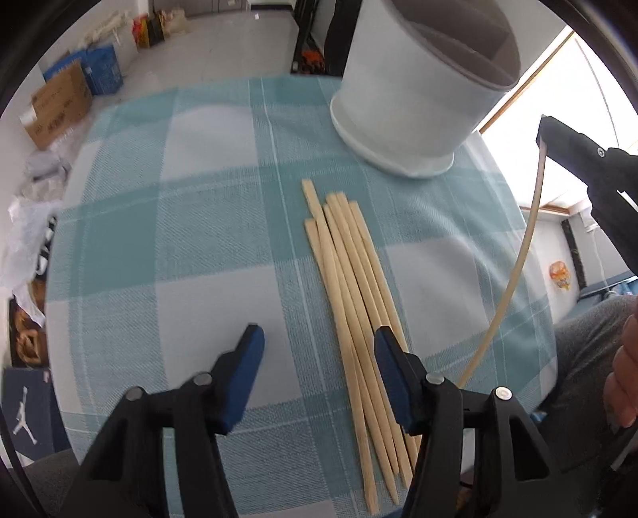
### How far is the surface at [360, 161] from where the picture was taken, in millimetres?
168

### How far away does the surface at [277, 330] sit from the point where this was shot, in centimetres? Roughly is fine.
13

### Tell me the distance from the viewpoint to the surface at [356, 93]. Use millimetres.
128

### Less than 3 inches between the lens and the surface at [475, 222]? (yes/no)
no

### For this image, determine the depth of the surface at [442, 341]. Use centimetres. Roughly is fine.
14

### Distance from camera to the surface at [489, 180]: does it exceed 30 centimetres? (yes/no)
no

